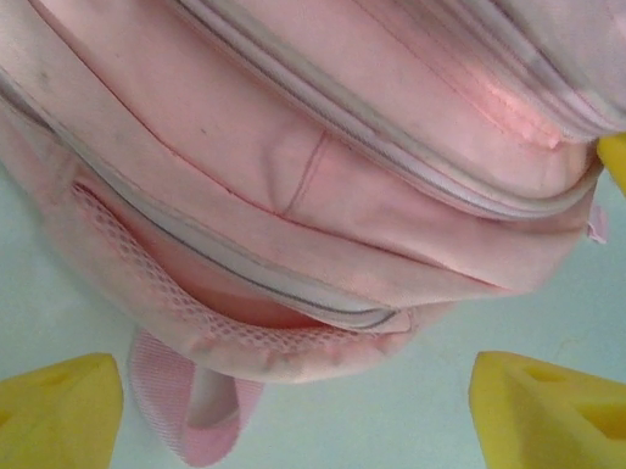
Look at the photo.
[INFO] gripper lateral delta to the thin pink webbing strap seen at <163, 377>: 5.1 cm to the left
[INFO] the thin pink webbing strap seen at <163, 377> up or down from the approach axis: down
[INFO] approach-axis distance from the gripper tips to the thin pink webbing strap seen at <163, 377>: 6.8 cm
